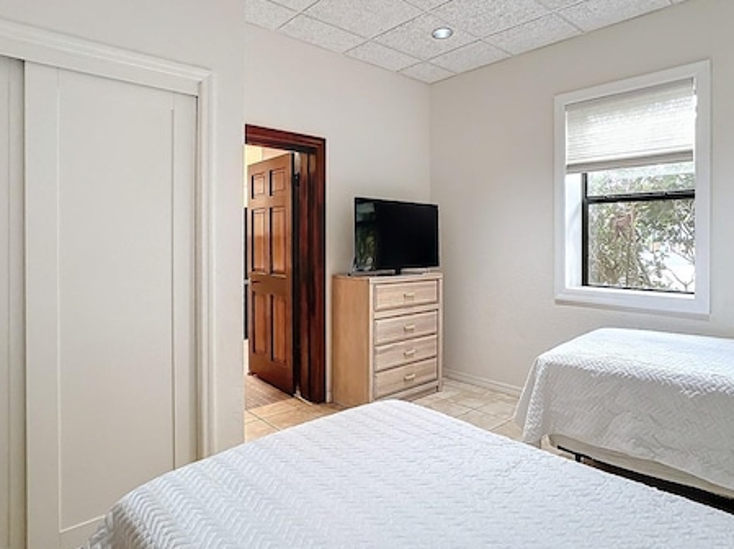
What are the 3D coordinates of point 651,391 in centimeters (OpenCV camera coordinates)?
(132, 54, 217)

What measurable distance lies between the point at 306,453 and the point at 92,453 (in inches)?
50.0

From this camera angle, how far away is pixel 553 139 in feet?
11.9

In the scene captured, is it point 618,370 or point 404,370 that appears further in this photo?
point 404,370

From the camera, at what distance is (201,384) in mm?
2435

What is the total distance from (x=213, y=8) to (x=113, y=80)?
0.61m

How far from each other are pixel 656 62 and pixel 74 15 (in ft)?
10.8

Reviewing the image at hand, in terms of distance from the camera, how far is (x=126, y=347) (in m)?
2.24

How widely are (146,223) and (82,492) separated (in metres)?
1.16

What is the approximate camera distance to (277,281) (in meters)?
4.27

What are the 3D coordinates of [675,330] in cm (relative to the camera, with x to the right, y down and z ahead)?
(205, 37, 307)

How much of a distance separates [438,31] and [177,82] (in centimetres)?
199

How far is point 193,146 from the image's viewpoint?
2.39 m

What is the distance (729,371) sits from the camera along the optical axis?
2.06 meters

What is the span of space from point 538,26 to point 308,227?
226cm

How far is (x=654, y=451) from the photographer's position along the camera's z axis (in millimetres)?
2168

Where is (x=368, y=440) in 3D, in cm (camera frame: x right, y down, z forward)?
(1, 49, 148)

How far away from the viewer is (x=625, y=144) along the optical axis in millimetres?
3271

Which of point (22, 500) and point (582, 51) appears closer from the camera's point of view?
point (22, 500)

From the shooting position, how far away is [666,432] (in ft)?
6.99

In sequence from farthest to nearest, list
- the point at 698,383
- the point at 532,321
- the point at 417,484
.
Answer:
1. the point at 532,321
2. the point at 698,383
3. the point at 417,484

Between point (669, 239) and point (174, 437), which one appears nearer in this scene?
point (174, 437)

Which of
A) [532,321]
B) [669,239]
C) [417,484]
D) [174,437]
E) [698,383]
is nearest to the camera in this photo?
[417,484]
